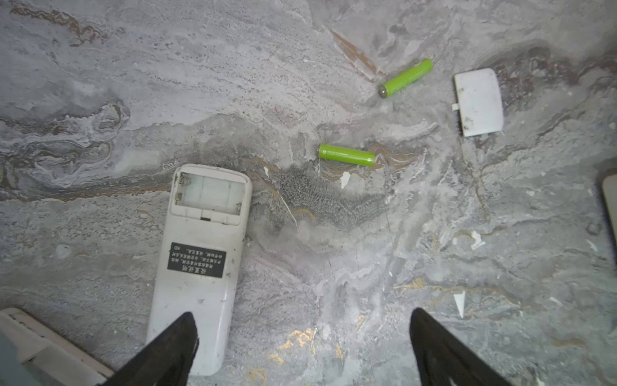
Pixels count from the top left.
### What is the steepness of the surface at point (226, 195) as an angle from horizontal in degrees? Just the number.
4

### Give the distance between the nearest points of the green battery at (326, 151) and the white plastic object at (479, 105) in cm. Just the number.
8

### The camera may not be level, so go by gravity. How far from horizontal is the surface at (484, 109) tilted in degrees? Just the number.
5

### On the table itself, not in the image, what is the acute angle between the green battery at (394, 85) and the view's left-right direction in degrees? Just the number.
29

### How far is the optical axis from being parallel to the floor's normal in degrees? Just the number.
6

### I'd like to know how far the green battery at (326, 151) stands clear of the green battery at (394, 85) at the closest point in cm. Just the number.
4

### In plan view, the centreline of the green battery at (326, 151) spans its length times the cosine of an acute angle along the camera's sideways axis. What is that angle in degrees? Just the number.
8

